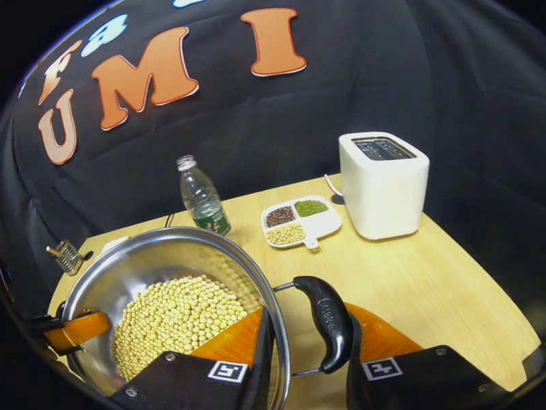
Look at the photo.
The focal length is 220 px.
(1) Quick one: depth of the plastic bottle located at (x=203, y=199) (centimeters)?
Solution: The camera is 34.7 cm from the plastic bottle located at (x=203, y=199).
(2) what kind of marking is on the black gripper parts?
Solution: they have square black and white tags on them.
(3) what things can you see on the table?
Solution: pot of beans, bottle, divided tray, white appliance, metal holder
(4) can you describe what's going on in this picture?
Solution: gripper fingers with orange parts are around a shiny metal pot on a light wood table. other items sit further back on the table, and a dark cloth hangs behind it all.
